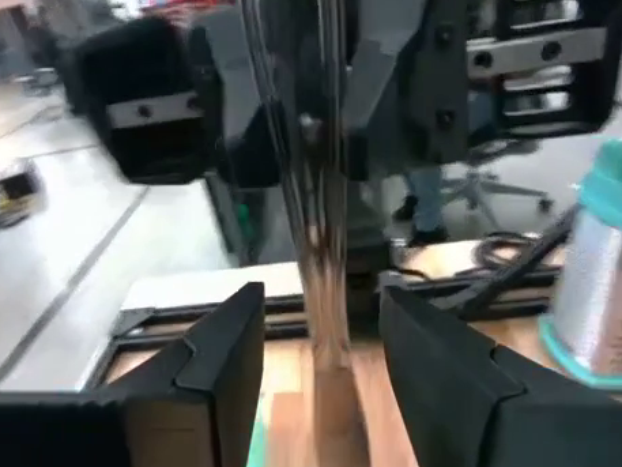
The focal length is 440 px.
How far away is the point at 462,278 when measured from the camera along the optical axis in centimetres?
62.1

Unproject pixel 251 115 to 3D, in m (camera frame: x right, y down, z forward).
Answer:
(-0.015, -0.029, 0.107)

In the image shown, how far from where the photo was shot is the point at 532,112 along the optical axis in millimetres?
154

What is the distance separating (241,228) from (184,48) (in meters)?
2.28

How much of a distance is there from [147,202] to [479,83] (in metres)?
3.63

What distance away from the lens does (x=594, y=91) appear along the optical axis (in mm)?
148

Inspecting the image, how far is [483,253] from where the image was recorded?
2.166 ft

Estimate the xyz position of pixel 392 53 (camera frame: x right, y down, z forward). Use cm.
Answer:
(2.1, -4.7, 11.5)

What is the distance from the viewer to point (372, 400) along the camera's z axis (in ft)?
1.67

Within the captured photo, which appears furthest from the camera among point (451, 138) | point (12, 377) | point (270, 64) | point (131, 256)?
point (131, 256)

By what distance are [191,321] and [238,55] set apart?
0.60 m

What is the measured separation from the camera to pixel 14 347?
2.18 meters

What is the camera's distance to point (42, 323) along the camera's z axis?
2320mm

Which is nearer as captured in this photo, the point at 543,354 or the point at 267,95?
the point at 267,95

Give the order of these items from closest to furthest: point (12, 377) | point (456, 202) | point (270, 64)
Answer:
point (270, 64) < point (12, 377) < point (456, 202)

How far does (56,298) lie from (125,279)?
423 millimetres

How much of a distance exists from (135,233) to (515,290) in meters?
2.91

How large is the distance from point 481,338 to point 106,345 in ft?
2.20

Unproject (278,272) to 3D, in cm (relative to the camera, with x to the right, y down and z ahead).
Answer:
(-5.6, 6.6, 74.1)

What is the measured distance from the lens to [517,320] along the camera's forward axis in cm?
57.0

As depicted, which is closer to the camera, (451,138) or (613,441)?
(613,441)

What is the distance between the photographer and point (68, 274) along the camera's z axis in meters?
2.73
